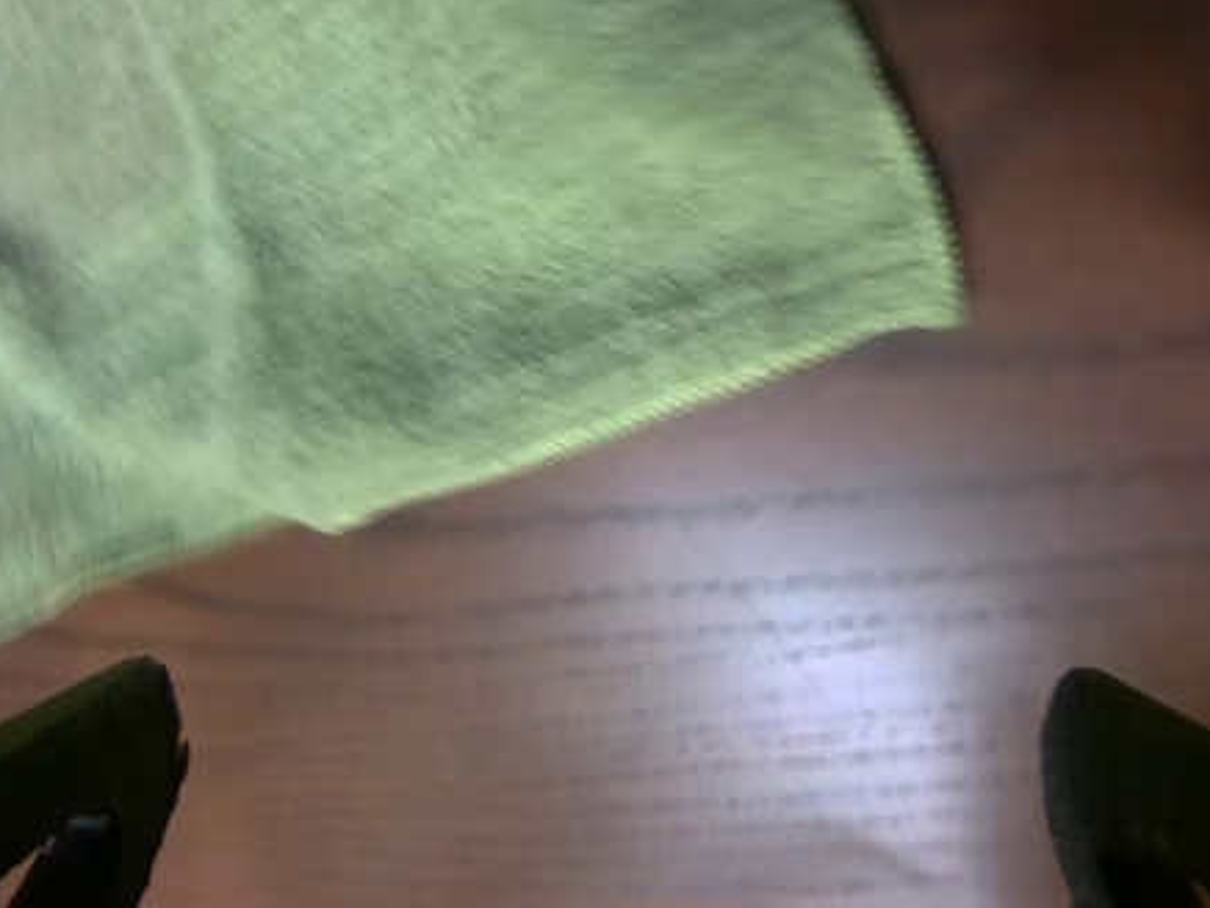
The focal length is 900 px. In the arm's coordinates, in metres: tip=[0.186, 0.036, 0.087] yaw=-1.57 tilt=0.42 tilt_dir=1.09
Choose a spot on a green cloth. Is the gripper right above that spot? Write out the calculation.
Green cloth: at (328, 203)
Spot straight below the gripper: (787, 464)
Offset right in the picture ≈ -0.114 m
Offset up in the picture ≈ 0.052 m
Picture right, in the arm's axes = (cos(yaw), sin(yaw)) = (cos(-1.57), sin(-1.57)) = (0.001, -1.000)
Picture up, in the arm's axes = (-sin(yaw), cos(yaw)) = (1.000, 0.001)
Move = offset right × picture right + offset up × picture up = -0.114 × (0.001, -1.000) + 0.052 × (1.000, 0.001) = (0.052, 0.114) m
Target = tip + move = (0.186, 0.036) + (0.052, 0.114) = (0.238, 0.150) m
Distance to move = √(0.052² + 0.114²) = 0.125 m
Lined up (within 0.02 m)? 0.125 ≥ 0.02, so no
